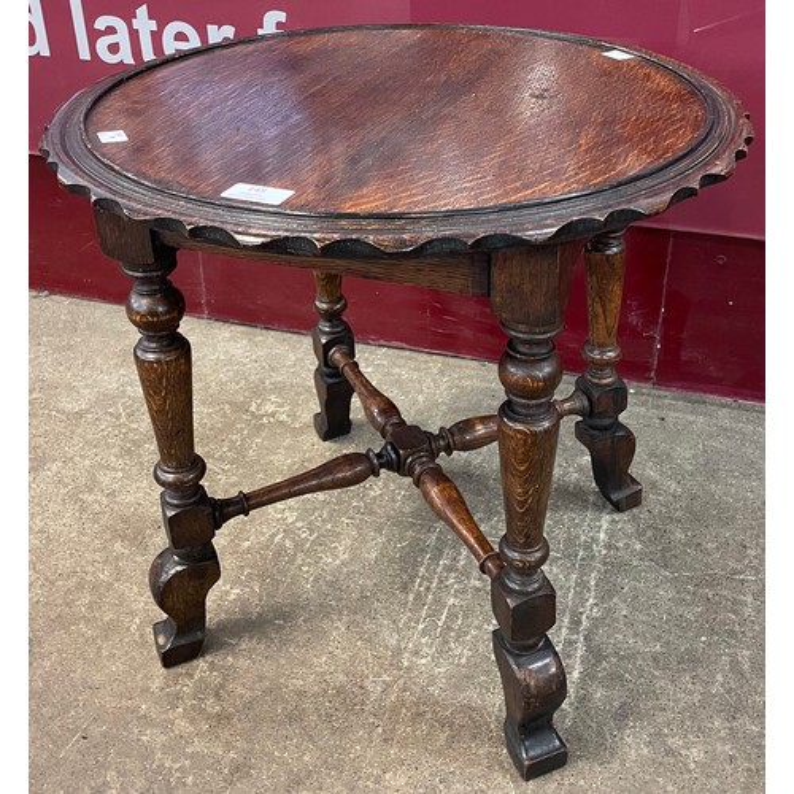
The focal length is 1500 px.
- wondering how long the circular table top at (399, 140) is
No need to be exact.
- 57 cm
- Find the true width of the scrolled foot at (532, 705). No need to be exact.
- 5 cm
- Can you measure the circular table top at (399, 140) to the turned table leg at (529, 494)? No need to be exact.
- 31 cm
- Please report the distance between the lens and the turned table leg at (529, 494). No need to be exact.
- 121 cm
